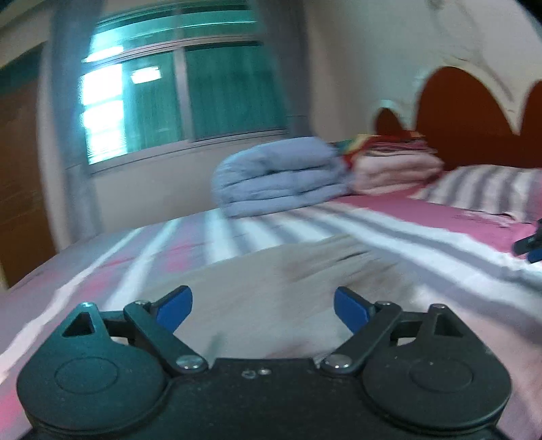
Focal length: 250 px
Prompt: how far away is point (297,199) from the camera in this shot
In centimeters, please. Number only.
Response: 91.9

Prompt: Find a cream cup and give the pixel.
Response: not in frame

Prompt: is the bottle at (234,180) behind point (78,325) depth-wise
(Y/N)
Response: not in frame

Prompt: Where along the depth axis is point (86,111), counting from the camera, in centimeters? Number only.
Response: 132.0

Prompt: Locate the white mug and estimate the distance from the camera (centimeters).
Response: not in view

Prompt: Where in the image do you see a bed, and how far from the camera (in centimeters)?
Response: (423,237), 41.2 cm

